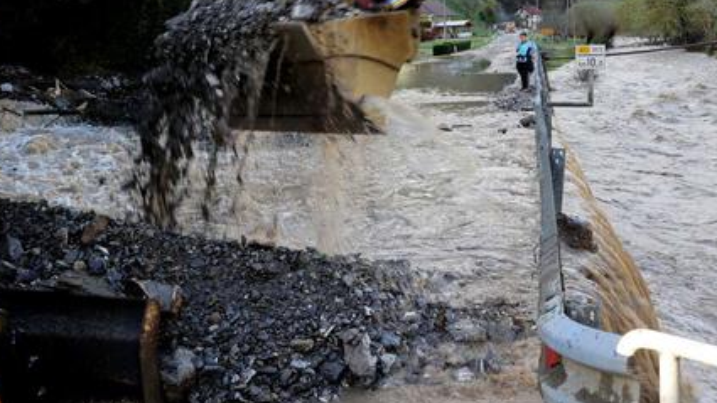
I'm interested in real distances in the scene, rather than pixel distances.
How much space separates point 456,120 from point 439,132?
7.93ft

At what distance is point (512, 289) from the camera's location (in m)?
5.54

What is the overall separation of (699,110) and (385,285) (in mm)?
19340

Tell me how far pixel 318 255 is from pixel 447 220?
8.17 ft

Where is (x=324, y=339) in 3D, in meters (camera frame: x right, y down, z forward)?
(-0.19, 0.77, 4.33)

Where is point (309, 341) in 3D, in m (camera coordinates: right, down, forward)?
(-0.27, 0.76, 4.27)

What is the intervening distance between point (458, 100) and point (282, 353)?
690 inches

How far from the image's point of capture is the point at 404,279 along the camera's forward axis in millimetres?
5418

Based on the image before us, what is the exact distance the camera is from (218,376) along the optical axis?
13.1 feet

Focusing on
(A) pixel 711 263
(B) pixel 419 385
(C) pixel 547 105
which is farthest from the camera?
(A) pixel 711 263

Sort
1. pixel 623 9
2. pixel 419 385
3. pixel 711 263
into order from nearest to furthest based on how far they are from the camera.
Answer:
pixel 419 385
pixel 711 263
pixel 623 9

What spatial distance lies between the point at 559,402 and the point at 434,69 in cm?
3521

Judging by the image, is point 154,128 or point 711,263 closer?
point 154,128

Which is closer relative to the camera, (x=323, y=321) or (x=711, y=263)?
(x=323, y=321)

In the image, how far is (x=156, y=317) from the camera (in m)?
3.72

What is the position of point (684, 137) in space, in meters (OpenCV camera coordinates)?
(7.38, -1.45, 17.68)

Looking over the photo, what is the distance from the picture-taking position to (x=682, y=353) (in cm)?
205

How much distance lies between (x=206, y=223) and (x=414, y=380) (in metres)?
2.68

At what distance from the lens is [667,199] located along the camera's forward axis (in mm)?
11823

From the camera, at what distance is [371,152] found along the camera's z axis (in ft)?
38.7

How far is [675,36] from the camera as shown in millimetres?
47123

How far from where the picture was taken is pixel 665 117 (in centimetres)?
2052

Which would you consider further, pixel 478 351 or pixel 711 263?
pixel 711 263
